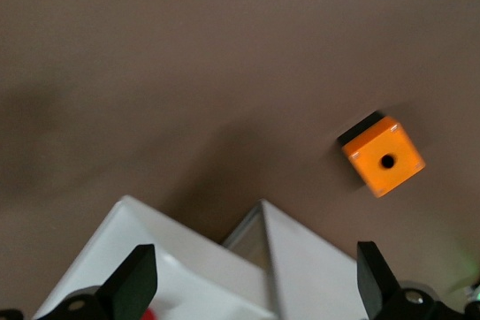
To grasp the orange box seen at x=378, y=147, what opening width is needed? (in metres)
Around 0.078 metres across.
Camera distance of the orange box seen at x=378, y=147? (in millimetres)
433 millimetres from the camera.
